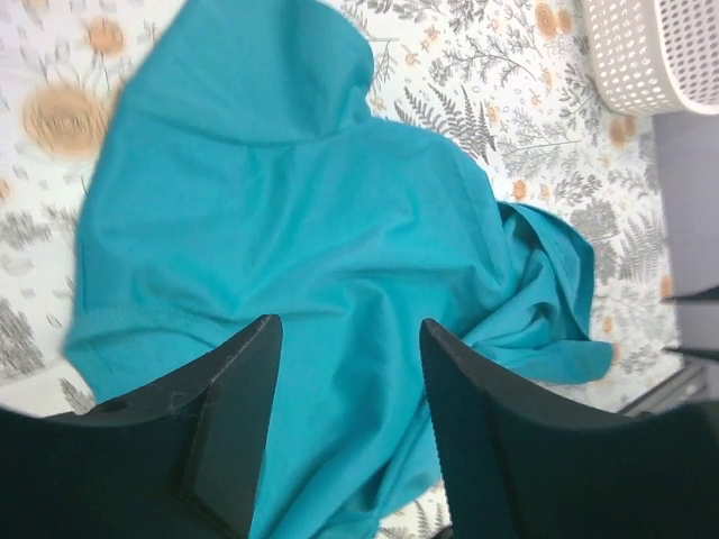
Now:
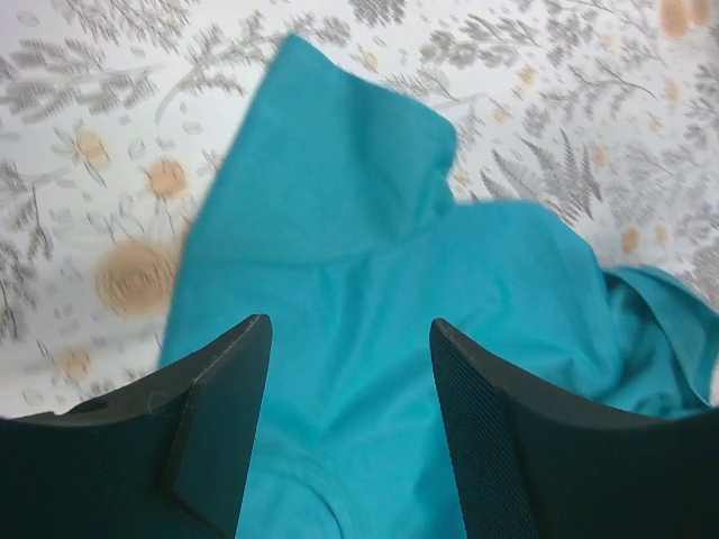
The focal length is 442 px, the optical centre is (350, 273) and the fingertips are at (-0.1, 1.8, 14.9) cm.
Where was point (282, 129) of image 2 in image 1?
[220, 19]
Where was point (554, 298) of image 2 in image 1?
[458, 220]
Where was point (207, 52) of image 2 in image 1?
out of view
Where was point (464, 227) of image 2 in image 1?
[379, 140]
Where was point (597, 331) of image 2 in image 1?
[494, 246]
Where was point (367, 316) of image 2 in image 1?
[291, 201]
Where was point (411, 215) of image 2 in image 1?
[333, 117]
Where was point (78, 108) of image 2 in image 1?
out of view
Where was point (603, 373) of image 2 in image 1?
[500, 283]
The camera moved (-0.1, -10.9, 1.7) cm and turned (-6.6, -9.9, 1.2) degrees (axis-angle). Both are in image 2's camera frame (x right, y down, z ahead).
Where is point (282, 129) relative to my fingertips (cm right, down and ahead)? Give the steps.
In image 1: (220, 19)
Lens distortion: small
Corrected for the turn = (220, 19) rotated by (6.6, 9.9, -1.2) degrees = (287, -40)
Shift in y = -40 - 129 = -169 px
Pixels from centre = -40 - 273 = -313 px
Depth = (focal length · move down - pixels from centre · move ahead) / shift = (442 · (-10.9) - (-313) · 1.7) / (-169) = (-4817.8 - (-532.1)) / (-169) = -4285.7 / (-169) = 25.4 cm
Right of the camera = (x - centre x) · depth / focal length = (282 - 350) · 25.4 / 442 = -3.9 cm
Down from the camera = (y - centre y) · depth / focal length = (129 - 273) · 25.4 / 442 = -8.3 cm
Offset = (right, down, depth) - fingertips = (-3.9, -8.3, 25.4) - (-0.1, 1.8, 14.9) = (-3.8, -10.1, 10.5) cm
Between the fingers? no
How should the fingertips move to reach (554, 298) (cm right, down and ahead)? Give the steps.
In image 1: (458, 220)
Lens distortion: small
Corrected for the turn = (458, 220) rotated by (6.6, 9.9, -1.2) degrees = (545, 159)
Shift in y = 159 - 298 = -139 px
Pixels from centre = 159 - 273 = -114 px
Depth = (focal length · move down - pixels from centre · move ahead) / shift = (442 · (-10.9) - (-114) · 1.7) / (-139) = (-4817.8 - (-193.8)) / (-139) = -4624 / (-139) = 33.3 cm
Right of the camera = (x - centre x) · depth / focal length = (554 - 350) · 33.3 / 442 = 15.4 cm
Down from the camera = (y - centre y) · depth / focal length = (298 - 273) · 33.3 / 442 = 1.9 cm
Offset = (right, down, depth) - fingertips = (15.4, 1.9, 33.3) - (-0.1, 1.8, 14.9) = (15.5, 0.1, 18.4) cm
Between the fingers? no
